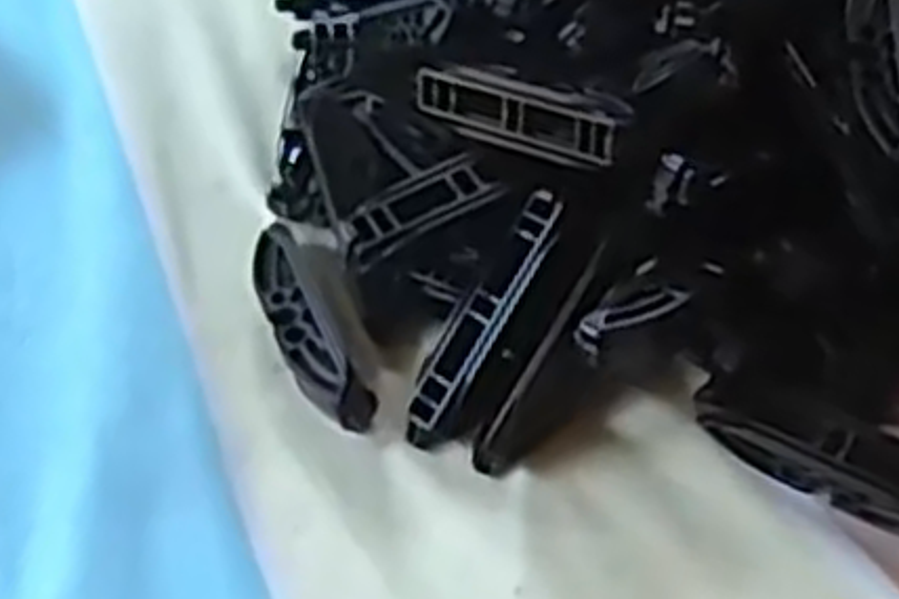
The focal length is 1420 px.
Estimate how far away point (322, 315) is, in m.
0.414
